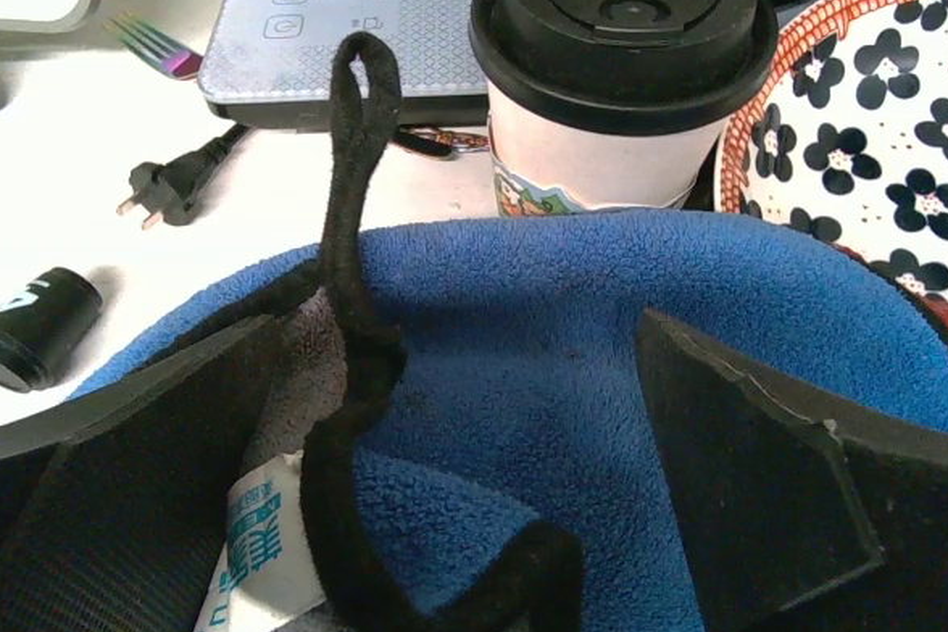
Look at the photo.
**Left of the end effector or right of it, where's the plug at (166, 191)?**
Should be left.

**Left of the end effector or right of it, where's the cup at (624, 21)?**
Should be right.

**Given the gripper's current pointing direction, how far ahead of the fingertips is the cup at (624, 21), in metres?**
Estimated 0.068 m.

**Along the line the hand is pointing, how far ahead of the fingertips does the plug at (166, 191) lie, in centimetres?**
The plug at (166, 191): 11.1 cm.

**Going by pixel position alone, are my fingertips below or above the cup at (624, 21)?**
The fingertips appear below the cup at (624, 21) in the frame.

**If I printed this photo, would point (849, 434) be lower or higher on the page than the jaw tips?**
Point (849, 434) is lower in the photo.

